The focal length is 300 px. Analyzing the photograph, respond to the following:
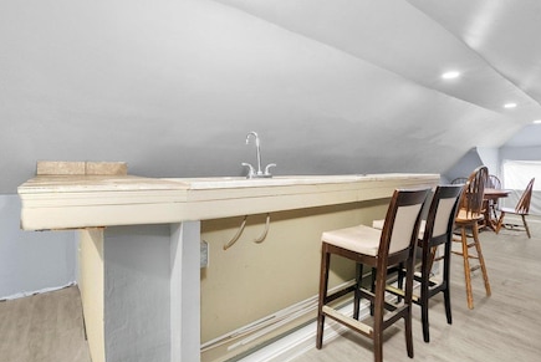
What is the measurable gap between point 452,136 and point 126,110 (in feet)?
18.8

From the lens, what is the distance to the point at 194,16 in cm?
204

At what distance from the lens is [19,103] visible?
7.32 feet

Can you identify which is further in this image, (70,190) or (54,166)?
(54,166)

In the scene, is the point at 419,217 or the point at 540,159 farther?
the point at 540,159

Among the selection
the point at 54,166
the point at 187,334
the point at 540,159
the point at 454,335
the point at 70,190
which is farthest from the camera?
the point at 540,159

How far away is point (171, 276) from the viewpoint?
1.54m

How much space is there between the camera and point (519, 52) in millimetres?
1697

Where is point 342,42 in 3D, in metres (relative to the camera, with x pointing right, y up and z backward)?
(0.62, 1.16, -2.37)

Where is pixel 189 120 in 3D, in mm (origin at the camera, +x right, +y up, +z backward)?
(-703, 568, -2860)

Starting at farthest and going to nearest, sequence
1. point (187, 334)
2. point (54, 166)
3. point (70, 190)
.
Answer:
1. point (54, 166)
2. point (187, 334)
3. point (70, 190)

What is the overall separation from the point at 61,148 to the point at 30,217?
1783 millimetres

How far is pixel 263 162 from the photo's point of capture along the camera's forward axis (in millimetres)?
4005

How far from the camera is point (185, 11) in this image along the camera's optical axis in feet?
6.55

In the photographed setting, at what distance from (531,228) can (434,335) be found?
4.96 m

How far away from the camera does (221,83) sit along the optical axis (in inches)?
103

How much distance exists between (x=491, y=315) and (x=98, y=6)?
3.43 m

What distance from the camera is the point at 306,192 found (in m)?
1.75

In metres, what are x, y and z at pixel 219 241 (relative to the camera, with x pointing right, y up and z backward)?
(-0.26, -0.34, -1.76)

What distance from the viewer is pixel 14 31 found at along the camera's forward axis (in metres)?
1.86

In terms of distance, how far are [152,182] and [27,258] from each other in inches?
101

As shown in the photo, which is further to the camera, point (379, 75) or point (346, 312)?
point (379, 75)

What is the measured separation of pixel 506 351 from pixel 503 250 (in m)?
2.66
